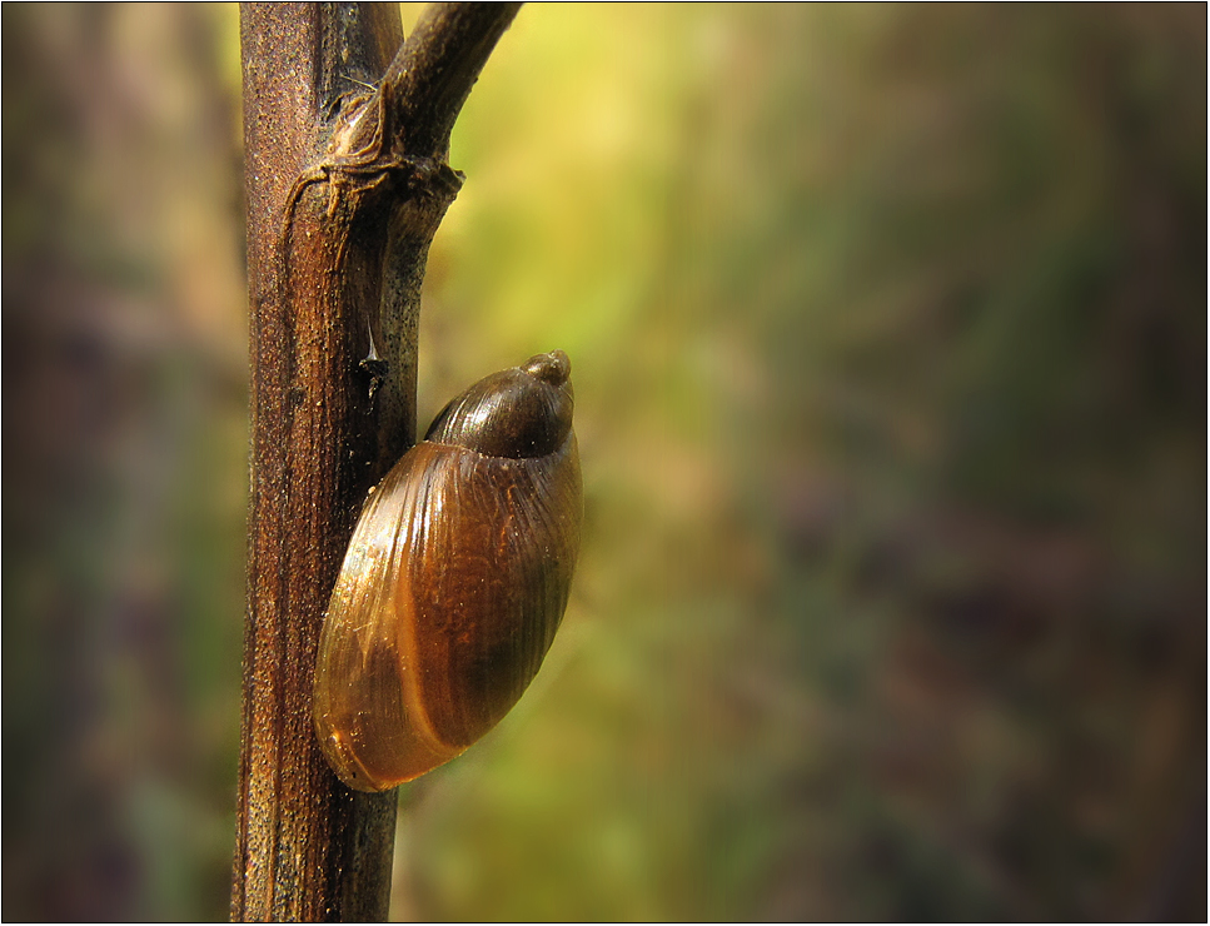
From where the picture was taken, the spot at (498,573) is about 3 cm away.
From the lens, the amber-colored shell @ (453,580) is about 3 cm away.
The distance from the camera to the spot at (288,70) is 3 cm.
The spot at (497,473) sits 3 cm from the camera.
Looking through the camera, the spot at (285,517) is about 3 cm away.
